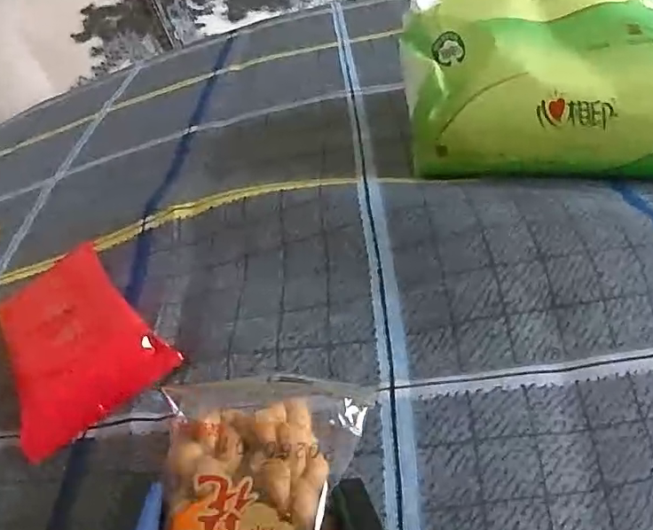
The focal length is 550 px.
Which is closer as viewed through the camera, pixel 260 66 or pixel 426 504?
pixel 426 504

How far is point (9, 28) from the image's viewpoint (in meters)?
0.892

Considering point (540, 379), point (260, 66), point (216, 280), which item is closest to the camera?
point (540, 379)

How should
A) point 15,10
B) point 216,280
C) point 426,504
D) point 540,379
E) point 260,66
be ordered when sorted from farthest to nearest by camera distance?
point 15,10
point 260,66
point 216,280
point 540,379
point 426,504

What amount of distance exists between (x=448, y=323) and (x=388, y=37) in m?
0.295

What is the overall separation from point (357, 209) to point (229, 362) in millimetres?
81

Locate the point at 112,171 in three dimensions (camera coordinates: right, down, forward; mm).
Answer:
(-133, -62, 324)

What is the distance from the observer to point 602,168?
0.198m

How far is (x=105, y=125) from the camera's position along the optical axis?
0.404 m

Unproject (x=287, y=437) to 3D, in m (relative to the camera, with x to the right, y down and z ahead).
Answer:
(-0.008, 0.038, 0.117)

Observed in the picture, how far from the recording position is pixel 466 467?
0.131m

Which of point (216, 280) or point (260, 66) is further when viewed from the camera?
point (260, 66)

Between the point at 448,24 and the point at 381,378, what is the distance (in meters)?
0.149

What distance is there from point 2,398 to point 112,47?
93.5cm

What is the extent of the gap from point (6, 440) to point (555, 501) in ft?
0.610

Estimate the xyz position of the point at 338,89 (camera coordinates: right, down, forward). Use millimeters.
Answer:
(10, -110, 330)

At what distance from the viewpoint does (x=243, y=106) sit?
1.131ft

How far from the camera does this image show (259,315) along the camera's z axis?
0.620ft

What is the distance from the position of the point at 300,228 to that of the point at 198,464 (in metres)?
0.124

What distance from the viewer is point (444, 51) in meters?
0.209

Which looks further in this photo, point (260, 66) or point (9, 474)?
point (260, 66)

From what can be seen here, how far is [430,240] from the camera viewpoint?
19.2 cm

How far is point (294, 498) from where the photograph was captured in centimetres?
10.3
